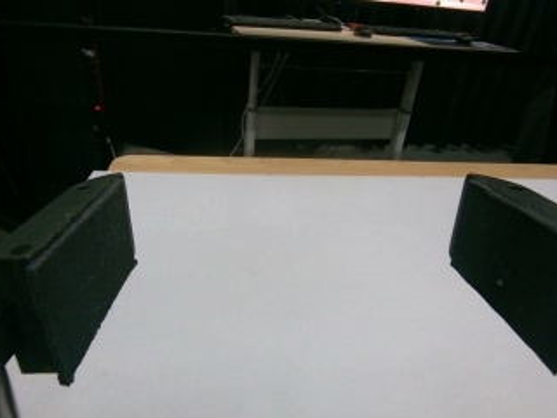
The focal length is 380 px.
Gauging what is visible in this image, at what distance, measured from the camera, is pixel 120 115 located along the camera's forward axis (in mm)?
1915

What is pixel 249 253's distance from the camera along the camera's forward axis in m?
0.325

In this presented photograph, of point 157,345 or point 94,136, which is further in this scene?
point 94,136

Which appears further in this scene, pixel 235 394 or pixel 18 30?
pixel 18 30

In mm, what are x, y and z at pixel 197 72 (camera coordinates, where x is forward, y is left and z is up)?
(1876, 407, 684)

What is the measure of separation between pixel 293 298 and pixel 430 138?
2696 millimetres

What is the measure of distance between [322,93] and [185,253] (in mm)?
2079

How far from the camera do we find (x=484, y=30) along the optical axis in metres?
2.251

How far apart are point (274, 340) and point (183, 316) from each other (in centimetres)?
6.4

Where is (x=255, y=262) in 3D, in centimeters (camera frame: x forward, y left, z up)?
(31.6, 2.0, -4.4)

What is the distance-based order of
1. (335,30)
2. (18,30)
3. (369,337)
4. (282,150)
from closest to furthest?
(369,337)
(18,30)
(335,30)
(282,150)

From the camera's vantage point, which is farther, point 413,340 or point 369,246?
point 369,246

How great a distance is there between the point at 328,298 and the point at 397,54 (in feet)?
3.573

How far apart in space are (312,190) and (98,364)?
29.4 cm

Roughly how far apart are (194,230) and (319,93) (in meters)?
2.037

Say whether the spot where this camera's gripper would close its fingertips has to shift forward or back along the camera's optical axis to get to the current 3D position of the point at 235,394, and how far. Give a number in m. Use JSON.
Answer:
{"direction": "forward", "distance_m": 0.097}

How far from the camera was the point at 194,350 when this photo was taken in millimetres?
231

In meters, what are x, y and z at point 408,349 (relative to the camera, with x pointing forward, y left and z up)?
(0.250, -0.085, -0.092)

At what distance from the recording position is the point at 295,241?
1.145 feet

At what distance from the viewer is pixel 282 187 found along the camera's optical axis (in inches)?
17.49

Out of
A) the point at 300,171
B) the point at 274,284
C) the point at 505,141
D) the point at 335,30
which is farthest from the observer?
the point at 505,141

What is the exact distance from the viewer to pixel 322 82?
2.206m

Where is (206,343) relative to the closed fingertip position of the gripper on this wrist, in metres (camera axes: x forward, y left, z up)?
(0.125, 0.052, -0.083)

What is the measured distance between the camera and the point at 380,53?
1161mm

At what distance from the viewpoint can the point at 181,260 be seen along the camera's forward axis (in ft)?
1.009

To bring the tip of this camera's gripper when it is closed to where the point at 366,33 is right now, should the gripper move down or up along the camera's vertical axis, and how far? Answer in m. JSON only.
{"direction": "up", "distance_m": 0.639}

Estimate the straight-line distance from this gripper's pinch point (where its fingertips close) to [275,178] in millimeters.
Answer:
356
